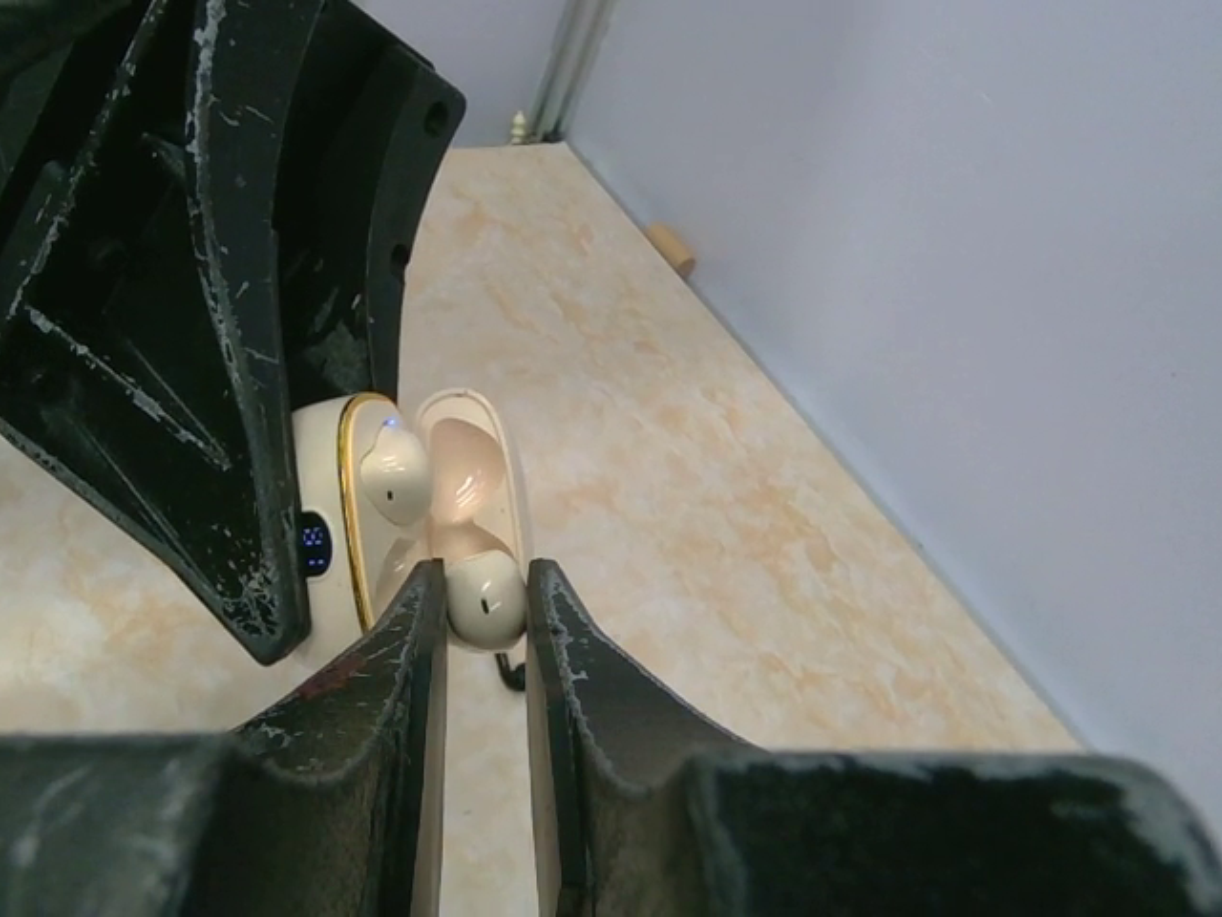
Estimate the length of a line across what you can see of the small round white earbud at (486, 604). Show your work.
Physical size: about 1.8 cm
Edge pixels: (483, 553), (489, 650)
Size in pixels = sqrt((489 - 483)^2 + (650 - 553)^2) = 97 px
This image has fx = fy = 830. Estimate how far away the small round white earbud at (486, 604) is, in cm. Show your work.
Depth = focal length * physical size / size in pixels = 830 * 1.8 / 97 = 15.4 cm
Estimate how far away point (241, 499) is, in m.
0.150
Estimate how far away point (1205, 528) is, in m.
0.475
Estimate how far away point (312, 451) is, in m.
0.151
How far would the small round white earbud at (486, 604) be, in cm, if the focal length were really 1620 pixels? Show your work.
Depth = focal length * physical size / size in pixels = 1620 * 1.8 / 97 = 30.1 cm
